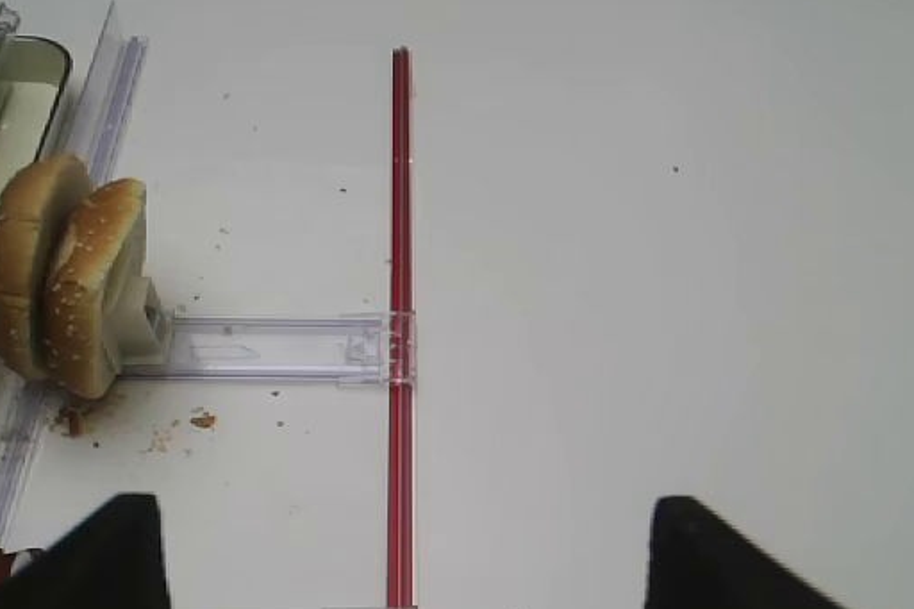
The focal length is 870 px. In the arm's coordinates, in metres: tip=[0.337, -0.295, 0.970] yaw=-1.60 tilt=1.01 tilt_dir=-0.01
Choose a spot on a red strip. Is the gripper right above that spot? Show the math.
Red strip: pixel (400, 531)
Where the gripper would land: below the image
Error right in the image ≈ -0.007 m
Error up in the image ≈ 0.098 m
Image right, in the arm's axes = (cos(yaw), sin(yaw)) = (cos(-1.60), sin(-1.60)) = (-0.029, -1.000)
Image up, in the arm's axes = (-sin(yaw), cos(yaw)) = (1.000, -0.029)
Move = error right × image right + error up × image up = -0.007 × (-0.029, -1.000) + 0.098 × (1.000, -0.029) = (0.098, 0.004) m
Target = tip + move = (0.337, -0.295) + (0.098, 0.004) = (0.435, -0.291) m
Distance to move = √(0.098² + 0.004²) = 0.098 m
Lined up (within 0.02 m)? 0.098 ≥ 0.02, so no
